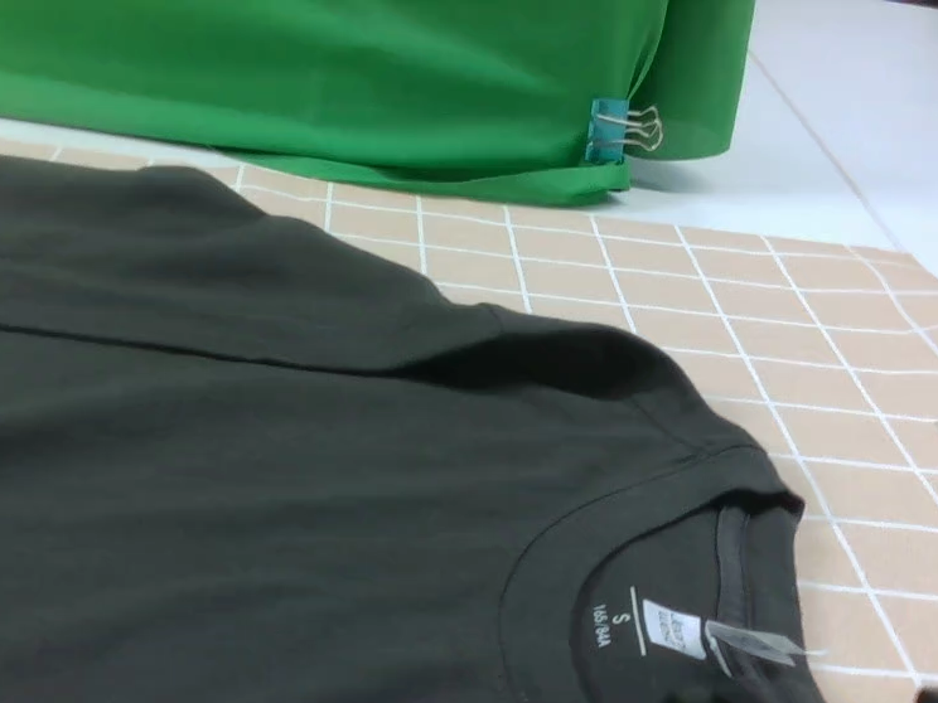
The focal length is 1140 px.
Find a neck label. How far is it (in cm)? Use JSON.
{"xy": [672, 626], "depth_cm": 35.9}
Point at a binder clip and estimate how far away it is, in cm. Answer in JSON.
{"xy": [620, 126], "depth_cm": 61.5}
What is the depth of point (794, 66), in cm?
94.8
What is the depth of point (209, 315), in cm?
47.7
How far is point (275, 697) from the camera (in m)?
0.315
